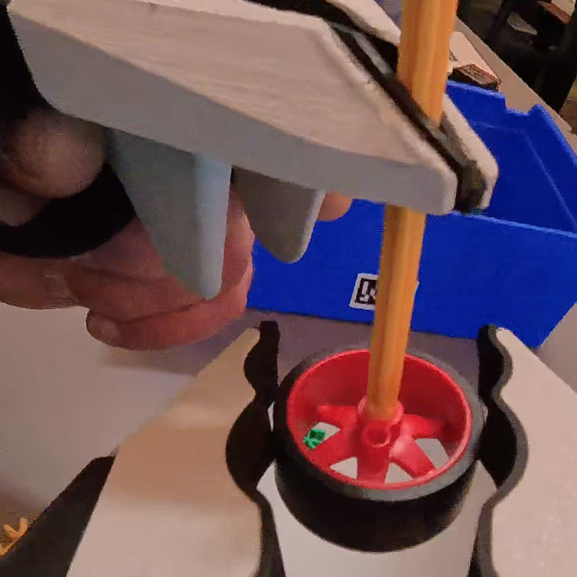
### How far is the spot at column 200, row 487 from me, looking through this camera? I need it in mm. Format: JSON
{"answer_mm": 85}

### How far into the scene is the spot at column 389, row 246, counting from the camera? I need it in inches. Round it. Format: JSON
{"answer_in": 4}

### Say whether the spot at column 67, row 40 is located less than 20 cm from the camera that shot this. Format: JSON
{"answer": true}

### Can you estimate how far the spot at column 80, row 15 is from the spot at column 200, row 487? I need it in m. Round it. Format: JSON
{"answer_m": 0.07}

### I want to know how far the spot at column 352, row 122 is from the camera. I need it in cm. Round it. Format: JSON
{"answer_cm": 8}

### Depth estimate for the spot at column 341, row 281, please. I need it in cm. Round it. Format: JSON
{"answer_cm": 37}

